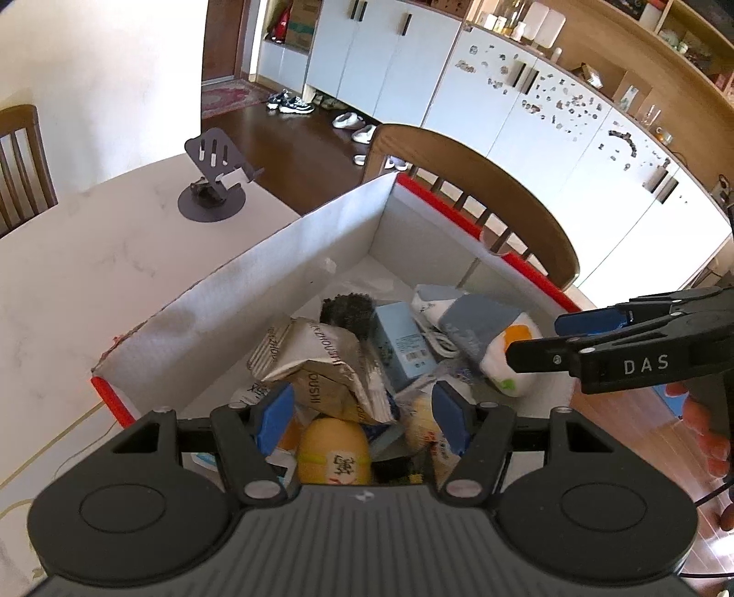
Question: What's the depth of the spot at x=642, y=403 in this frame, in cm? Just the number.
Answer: 141.4

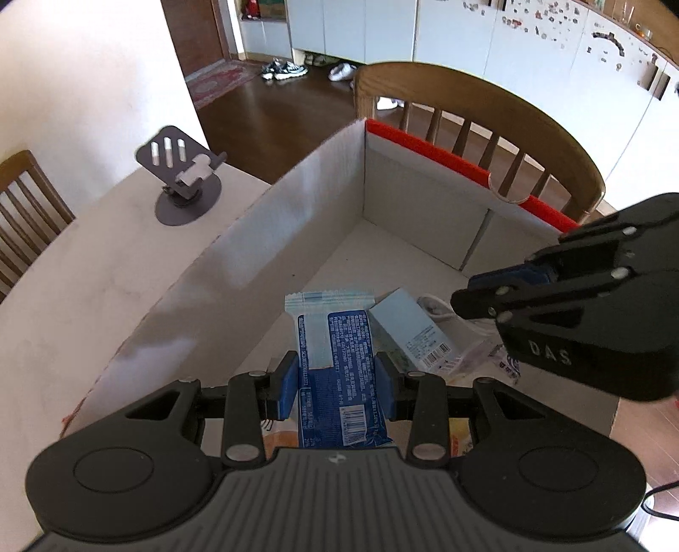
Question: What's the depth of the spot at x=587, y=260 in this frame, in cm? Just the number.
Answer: 12.2

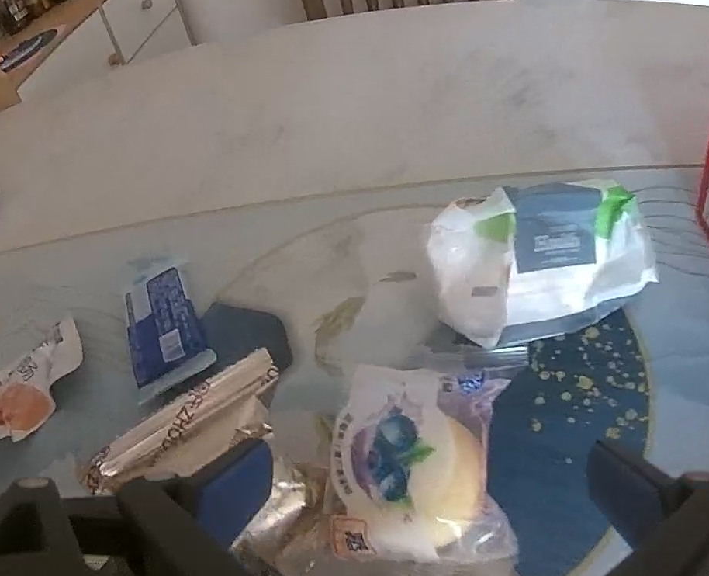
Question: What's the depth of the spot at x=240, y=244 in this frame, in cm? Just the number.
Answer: 37.1

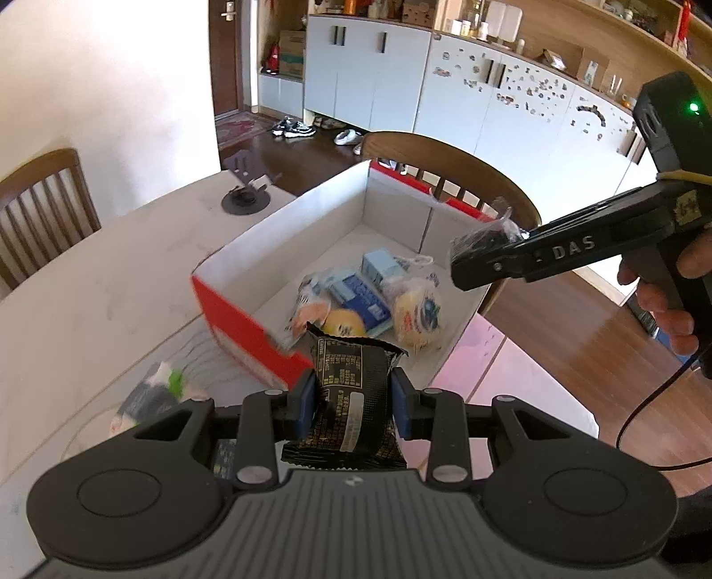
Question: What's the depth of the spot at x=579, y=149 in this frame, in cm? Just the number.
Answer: 128.5

